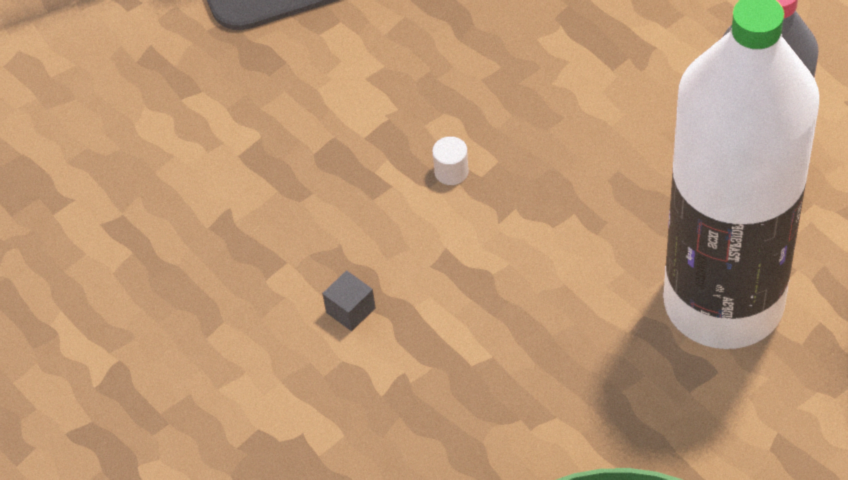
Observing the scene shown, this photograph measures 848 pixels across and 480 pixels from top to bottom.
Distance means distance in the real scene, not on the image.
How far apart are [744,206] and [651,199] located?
22.5 centimetres

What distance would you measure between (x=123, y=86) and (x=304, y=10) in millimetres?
161

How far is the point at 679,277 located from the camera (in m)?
1.343

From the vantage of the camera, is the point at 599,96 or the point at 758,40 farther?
the point at 599,96

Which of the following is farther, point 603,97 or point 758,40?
point 603,97

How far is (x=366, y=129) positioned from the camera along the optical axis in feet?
4.975

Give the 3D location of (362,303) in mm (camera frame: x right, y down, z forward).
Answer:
(-45, 46, 1398)

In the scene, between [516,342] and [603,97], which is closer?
[516,342]

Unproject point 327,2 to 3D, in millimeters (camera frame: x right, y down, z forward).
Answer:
(-80, -196, 1590)

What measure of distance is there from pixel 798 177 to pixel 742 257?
7.6 centimetres

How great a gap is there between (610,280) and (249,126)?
31.8 cm

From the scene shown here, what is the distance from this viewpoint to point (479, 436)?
1.353m

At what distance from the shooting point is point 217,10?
5.198 ft

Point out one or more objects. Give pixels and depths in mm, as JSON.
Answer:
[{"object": "cube", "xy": [349, 300], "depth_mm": 1394}, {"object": "bottle", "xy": [738, 181], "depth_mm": 1218}]

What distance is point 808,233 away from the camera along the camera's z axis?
4.705ft

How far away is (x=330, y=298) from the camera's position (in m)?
1.396

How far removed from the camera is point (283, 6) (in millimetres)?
1582

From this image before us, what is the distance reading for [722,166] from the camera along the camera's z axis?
1.210m
